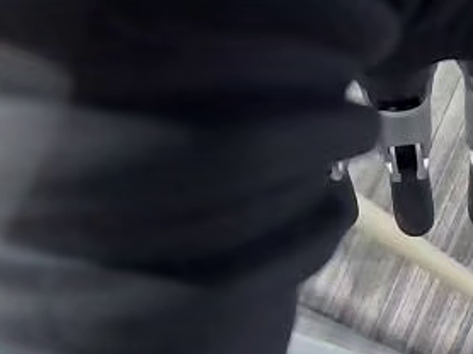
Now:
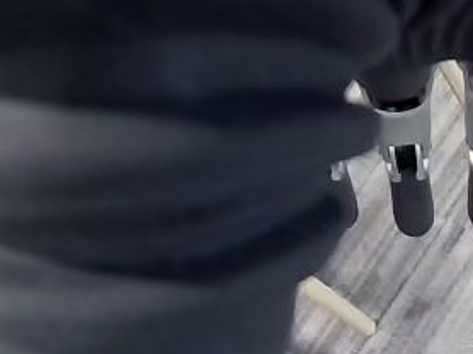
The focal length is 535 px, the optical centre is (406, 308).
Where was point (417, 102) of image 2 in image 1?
on the gripper
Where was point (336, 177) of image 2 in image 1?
on the gripper
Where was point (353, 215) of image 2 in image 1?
on the gripper
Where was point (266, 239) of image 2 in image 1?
on the gripper
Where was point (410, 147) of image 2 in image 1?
on the gripper
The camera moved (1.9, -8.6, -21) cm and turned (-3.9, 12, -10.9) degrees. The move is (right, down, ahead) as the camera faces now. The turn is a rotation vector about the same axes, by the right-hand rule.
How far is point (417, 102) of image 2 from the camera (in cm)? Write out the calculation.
In image 1: it moves with the camera, so can't triangulate
Depth by eye: about 14.2 cm
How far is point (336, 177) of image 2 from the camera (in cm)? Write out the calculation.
In image 1: it moves with the camera, so can't triangulate
Depth by eye: about 7.2 cm
